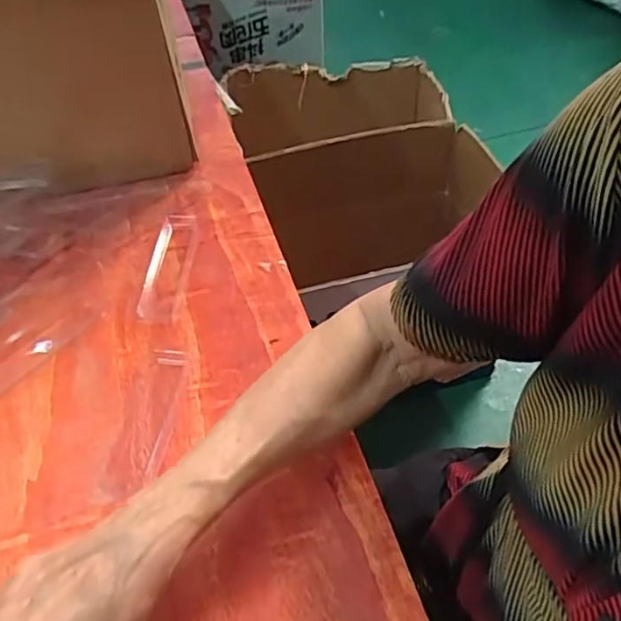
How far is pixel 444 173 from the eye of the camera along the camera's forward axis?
1.268 meters

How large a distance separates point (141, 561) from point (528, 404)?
0.746 feet

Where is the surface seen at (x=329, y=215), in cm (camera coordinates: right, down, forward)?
(4.0, -19.1, 120.6)

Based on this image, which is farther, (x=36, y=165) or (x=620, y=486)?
(x=36, y=165)

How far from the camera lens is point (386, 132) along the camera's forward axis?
3.822 ft

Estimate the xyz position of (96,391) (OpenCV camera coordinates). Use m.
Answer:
(-0.171, 0.066, 0.481)

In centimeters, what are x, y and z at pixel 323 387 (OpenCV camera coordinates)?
(0.8, 4.8, 36.4)

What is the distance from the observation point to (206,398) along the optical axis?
1.544ft

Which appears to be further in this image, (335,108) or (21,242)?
(335,108)

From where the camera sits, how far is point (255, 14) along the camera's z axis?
1.964 m

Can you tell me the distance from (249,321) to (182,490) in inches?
8.55

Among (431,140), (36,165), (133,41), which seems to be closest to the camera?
(133,41)

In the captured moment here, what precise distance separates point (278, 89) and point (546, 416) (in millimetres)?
1466

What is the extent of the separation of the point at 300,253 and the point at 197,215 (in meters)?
0.652

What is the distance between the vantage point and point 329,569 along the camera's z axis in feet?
1.244

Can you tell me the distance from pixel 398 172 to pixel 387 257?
0.805ft

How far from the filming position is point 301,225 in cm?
119.2

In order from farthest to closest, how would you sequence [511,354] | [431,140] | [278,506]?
[431,140]
[278,506]
[511,354]

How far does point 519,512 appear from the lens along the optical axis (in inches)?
12.80

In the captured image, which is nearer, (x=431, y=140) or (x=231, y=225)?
(x=231, y=225)

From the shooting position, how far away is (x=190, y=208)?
2.018ft

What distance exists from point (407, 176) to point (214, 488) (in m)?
1.006

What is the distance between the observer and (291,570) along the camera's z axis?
1.251 ft
